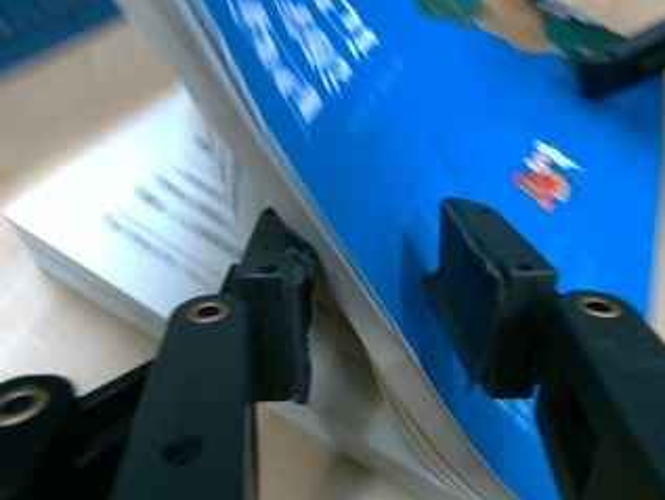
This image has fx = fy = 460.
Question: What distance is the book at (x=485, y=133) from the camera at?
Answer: 162 mm

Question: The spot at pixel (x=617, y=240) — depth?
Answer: 153 mm

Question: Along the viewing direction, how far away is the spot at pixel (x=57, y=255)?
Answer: 138 mm

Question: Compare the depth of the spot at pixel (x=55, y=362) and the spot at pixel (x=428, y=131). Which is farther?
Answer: the spot at pixel (x=428, y=131)

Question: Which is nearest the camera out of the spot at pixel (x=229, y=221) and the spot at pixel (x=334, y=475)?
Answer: the spot at pixel (x=334, y=475)

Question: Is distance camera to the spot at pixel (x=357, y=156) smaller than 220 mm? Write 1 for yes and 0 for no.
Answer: 1

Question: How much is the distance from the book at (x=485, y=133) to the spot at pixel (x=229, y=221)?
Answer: 96 mm

